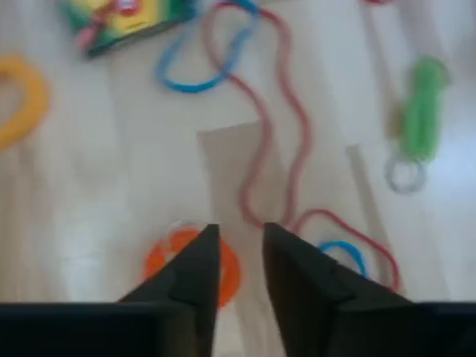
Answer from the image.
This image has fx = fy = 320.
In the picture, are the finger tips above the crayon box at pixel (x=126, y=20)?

No

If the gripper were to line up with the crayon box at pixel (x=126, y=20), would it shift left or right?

Left

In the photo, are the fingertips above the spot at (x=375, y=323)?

Yes

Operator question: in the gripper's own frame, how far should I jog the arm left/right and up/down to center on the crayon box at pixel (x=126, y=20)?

Left: 6.1 cm, then up: 8.0 cm

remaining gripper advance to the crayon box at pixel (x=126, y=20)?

10.5 cm

